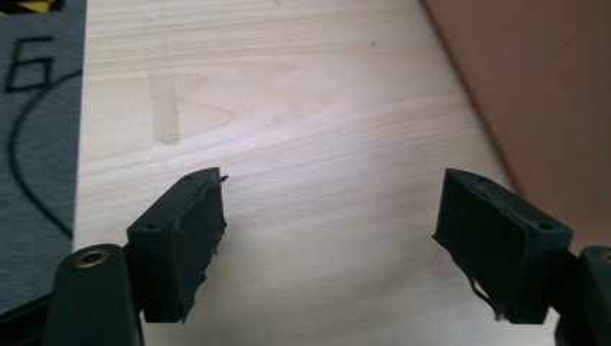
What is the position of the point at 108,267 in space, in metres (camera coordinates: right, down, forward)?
(-0.038, 0.018, 0.060)

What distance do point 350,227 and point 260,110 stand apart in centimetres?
6.0

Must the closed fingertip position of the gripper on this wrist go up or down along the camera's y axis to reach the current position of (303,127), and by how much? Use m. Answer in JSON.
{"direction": "up", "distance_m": 0.026}

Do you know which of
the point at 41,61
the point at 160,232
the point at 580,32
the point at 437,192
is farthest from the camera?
the point at 41,61

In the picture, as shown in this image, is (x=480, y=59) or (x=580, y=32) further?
(x=480, y=59)

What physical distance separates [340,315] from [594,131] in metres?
0.092

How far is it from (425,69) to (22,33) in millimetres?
1204

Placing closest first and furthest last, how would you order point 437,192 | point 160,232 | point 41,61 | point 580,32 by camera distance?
point 160,232 < point 580,32 < point 437,192 < point 41,61

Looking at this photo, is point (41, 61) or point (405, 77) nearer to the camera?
point (405, 77)

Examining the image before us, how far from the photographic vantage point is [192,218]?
0.073m

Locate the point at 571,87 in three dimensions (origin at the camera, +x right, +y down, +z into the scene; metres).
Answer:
(0.080, -0.026, 0.093)

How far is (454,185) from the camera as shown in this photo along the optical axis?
0.088m

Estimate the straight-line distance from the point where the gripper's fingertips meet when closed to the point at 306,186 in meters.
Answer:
0.010

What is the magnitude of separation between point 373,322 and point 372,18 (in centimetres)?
14.3

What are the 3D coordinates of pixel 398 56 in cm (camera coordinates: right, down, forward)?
(4.5, -5.6, 15.0)

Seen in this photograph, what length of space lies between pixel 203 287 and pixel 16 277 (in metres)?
0.800

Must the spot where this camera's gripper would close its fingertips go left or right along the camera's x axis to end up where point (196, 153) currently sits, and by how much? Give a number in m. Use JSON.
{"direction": "left", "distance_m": 0.051}

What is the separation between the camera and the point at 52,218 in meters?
0.692

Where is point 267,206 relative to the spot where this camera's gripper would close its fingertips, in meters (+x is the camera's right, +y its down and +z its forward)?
(-0.023, 0.005, -0.001)

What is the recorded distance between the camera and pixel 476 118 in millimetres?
137

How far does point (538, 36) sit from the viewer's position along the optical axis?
102 mm

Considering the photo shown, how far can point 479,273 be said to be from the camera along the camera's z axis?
7.8 cm

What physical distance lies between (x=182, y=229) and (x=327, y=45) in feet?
0.381

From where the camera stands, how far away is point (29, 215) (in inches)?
27.24

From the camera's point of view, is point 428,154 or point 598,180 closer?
point 598,180

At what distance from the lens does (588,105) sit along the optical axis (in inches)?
3.51

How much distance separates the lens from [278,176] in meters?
0.118
